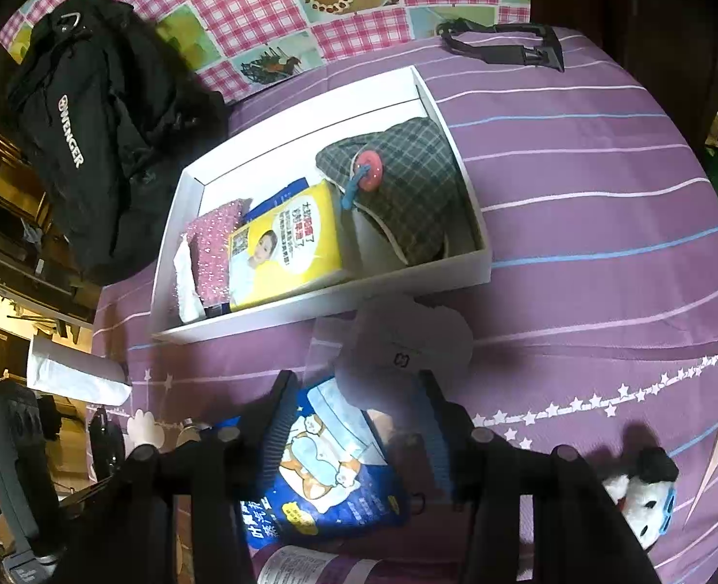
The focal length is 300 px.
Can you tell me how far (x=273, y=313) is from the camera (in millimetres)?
176

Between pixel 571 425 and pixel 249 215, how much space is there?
286 millimetres

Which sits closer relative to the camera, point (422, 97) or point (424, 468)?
point (424, 468)

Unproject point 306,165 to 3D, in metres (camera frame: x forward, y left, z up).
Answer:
(0.248, 0.047, 0.114)

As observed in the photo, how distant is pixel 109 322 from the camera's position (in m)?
0.339

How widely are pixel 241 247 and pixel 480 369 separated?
0.580 ft

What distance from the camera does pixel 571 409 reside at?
0.117 metres

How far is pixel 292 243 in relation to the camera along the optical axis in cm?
17.7

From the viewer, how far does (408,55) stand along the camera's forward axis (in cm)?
27.1

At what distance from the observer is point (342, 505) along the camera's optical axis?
135 mm

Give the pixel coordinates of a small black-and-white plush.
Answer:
(648, 498)

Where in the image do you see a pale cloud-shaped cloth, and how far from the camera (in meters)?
(410, 343), 0.140 meters

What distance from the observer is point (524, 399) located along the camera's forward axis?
0.130m

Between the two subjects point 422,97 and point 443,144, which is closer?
point 443,144

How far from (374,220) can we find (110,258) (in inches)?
11.77

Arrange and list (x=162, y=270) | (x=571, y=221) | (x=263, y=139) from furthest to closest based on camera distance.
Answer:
(x=263, y=139)
(x=162, y=270)
(x=571, y=221)

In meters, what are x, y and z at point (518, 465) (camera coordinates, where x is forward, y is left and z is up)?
(0.059, -0.042, -0.044)

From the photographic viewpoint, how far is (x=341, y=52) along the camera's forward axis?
31.3 centimetres

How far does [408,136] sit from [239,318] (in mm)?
153
